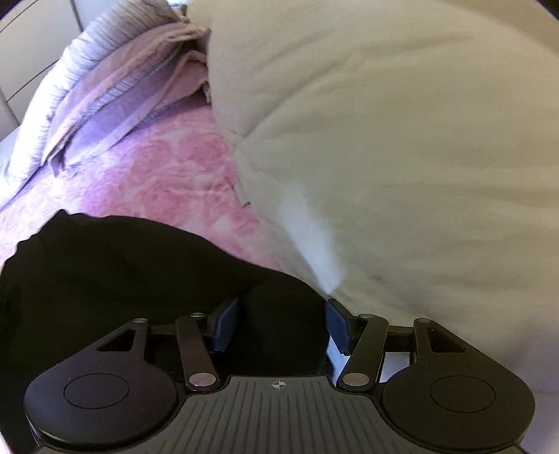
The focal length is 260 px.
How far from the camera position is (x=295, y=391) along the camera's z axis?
0.06 m

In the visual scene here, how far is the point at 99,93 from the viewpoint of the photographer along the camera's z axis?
14.27 inches

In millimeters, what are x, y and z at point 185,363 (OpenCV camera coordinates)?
(-25, 32, 65)

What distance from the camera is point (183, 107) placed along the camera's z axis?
0.48 m

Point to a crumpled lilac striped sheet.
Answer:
[115, 80]

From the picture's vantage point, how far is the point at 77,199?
1.310 ft

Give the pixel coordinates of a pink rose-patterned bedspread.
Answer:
(167,168)

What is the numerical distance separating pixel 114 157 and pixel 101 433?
54.4cm

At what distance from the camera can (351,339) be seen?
0.296 ft

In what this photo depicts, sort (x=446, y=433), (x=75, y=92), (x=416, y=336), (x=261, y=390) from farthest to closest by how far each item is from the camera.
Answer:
(x=75, y=92)
(x=416, y=336)
(x=261, y=390)
(x=446, y=433)

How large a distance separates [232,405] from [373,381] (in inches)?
1.40

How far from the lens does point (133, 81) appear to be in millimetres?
385

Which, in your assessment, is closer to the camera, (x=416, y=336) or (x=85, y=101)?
(x=416, y=336)

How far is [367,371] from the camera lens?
0.203ft

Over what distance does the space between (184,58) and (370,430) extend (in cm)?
56.8

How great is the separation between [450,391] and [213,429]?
0.06 meters

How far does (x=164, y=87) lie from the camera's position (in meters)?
0.42

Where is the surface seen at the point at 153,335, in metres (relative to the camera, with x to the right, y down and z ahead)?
(-0.042, 0.031, 0.080)

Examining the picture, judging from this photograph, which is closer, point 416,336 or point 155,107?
point 416,336

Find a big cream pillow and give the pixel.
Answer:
[401, 147]
